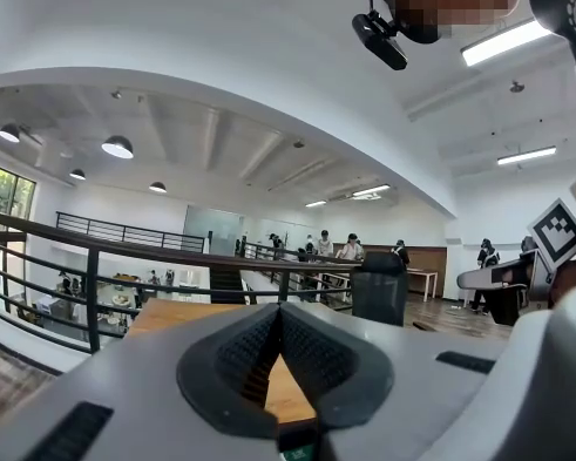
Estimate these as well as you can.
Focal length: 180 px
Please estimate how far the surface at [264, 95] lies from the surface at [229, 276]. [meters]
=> My estimate is 4.47 m.
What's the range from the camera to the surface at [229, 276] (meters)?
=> It's roughly 4.67 m from the lens.
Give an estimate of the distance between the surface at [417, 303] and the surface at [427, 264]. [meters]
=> ~1.22 m
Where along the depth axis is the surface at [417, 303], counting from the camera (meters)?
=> 3.64 m, roughly.
